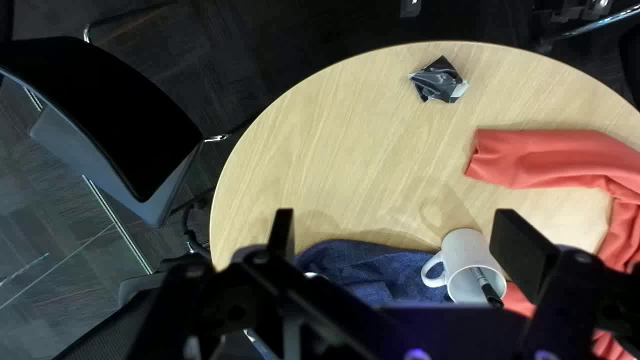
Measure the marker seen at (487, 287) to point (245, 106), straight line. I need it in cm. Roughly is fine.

Just about 116 centimeters.

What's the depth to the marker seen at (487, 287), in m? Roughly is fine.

About 0.60 meters.

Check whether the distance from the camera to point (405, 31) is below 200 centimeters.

yes

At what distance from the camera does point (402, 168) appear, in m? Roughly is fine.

Estimated at 0.65 meters.

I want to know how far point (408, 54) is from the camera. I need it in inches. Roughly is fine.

Looks like 22 inches.

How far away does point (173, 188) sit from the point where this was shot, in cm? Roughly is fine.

108 centimeters or so.

